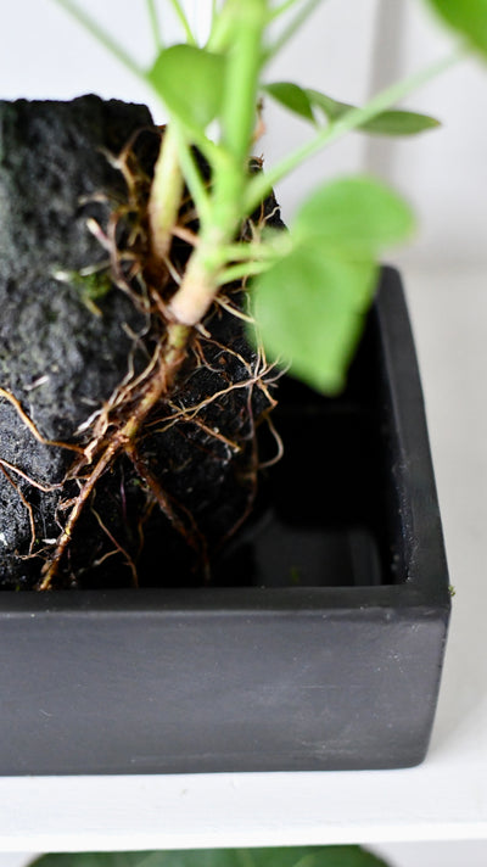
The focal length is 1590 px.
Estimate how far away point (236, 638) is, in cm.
43.3
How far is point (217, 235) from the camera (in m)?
0.36
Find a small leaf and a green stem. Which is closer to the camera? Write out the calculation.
Small leaf: pixel (314, 312), depth ≈ 31.0 cm
Green stem: pixel (345, 127), depth ≈ 34.5 cm
Depths: 31.0 < 34.5
Closer: small leaf
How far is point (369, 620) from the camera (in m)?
0.43
